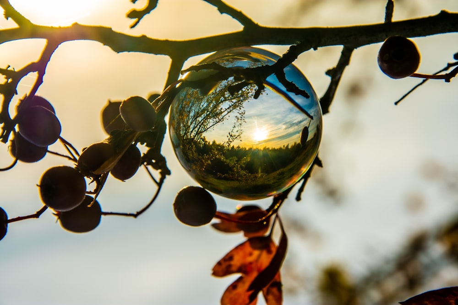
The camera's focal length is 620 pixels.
> Looking at this photo, what's the depth of the bare branch at (335, 78)?
Options: 19.3 cm | 38.8 cm
19.3 cm
> Please report the distance between the lens and the dried leaf at (271, 267).
Options: 5.1 cm | 18.9 cm | 12.2 cm | 7.9 cm
18.9 cm
> how about the glass sphere at (246, 129), is it farther than 20 cm from the camera
Options: No | Yes
No
